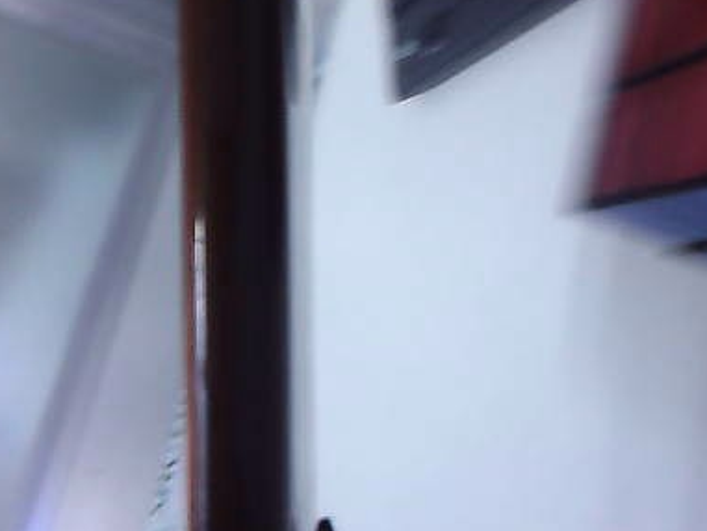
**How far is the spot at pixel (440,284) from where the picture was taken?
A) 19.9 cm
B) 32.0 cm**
B

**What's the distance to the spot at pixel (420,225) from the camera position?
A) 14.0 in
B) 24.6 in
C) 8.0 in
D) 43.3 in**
A

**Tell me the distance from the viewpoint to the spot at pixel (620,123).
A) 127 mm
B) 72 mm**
A

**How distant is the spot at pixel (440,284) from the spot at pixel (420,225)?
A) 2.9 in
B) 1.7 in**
B

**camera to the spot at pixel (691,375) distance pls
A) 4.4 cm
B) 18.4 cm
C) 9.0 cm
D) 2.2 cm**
B

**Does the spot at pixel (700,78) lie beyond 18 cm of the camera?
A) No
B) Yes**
A

